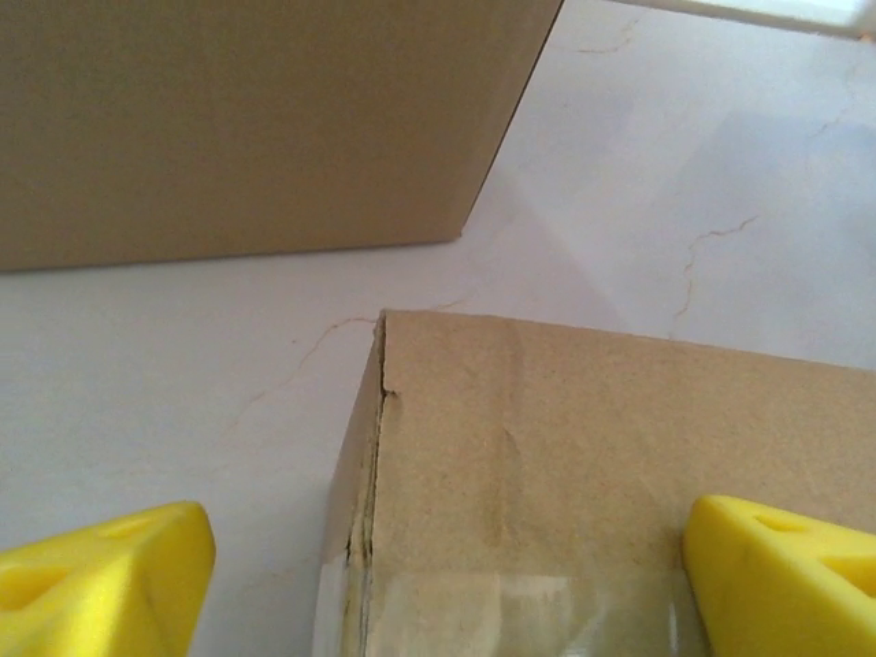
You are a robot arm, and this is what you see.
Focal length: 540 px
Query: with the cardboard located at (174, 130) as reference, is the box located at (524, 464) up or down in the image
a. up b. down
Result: b
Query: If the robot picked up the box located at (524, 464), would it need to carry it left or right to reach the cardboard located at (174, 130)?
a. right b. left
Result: b
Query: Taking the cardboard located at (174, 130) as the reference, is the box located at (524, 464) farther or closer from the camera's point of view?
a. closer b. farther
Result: a
